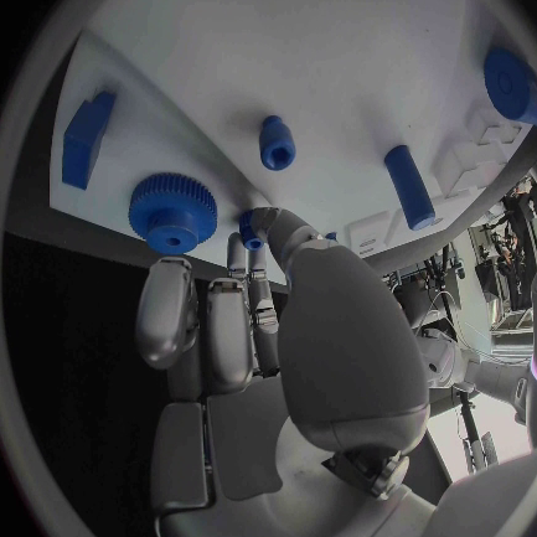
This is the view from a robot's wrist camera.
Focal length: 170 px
Q: Looking at this photo, is the small blue knob at column 277, row 144 or the toothed blue gear at column 175, row 215 farther from where the picture was taken? Reply in plain English.
A: The toothed blue gear, by depth.
Q: Longest side of the small blue knob at column 277, row 144 — how long? Reply in plain English.
A: About 1.9 centimeters.
Q: Estimate the distance that separates the small blue knob at column 277, row 144 and the toothed blue gear at column 175, row 215. Reply in plain English.
A: About 7.0 centimeters apart.
